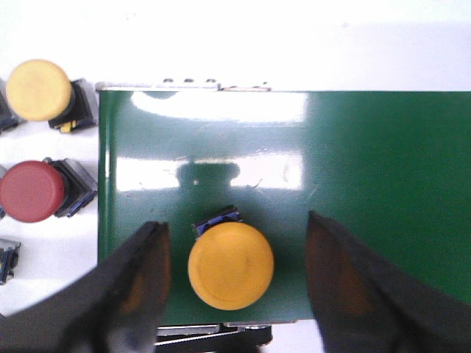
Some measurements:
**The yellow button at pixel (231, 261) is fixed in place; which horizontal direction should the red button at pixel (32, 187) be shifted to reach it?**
right

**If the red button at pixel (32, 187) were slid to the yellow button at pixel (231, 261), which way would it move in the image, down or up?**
down

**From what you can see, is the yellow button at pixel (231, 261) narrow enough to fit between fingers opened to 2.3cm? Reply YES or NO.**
NO

